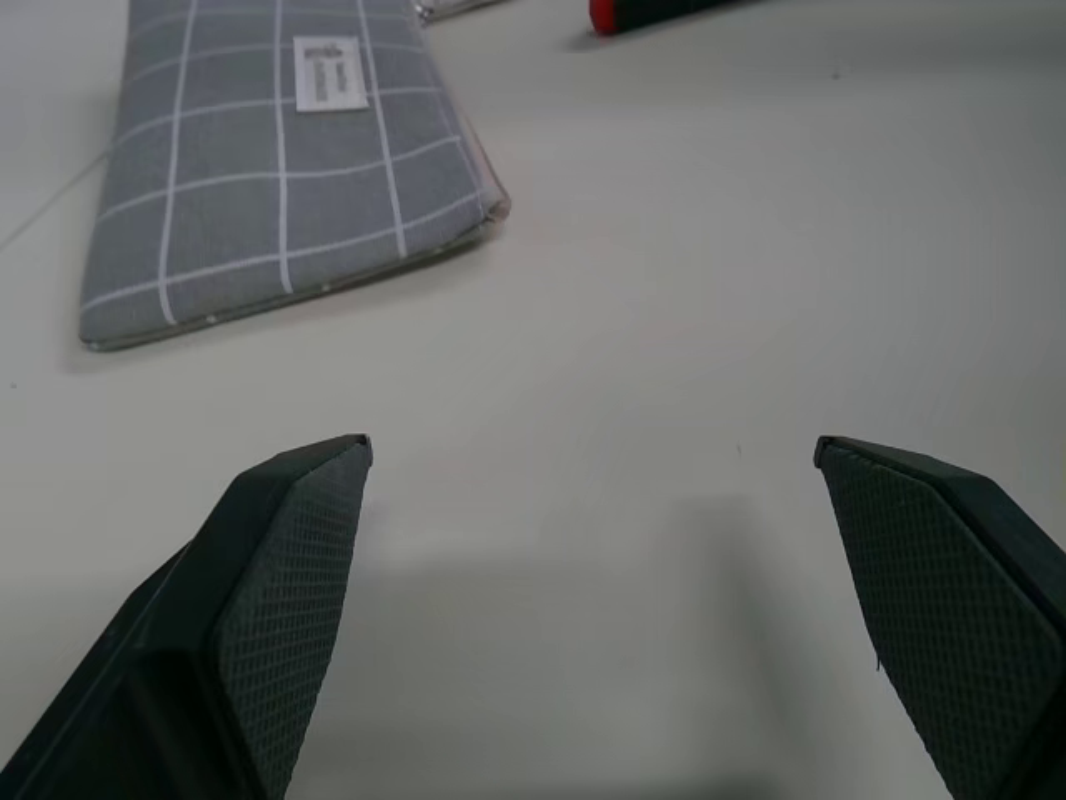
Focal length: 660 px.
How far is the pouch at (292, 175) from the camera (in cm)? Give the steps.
True span ≈ 12.9 cm
Edges: (105, 175), (497, 175)
Span in pixels = 497 − 105 = 392 px
Distance = focal length × true span ÷ span in pixels = 660 × 12.9 ÷ 392 = 21.7 cm
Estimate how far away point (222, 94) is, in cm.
22.6
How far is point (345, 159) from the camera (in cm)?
20.8
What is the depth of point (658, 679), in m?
0.11
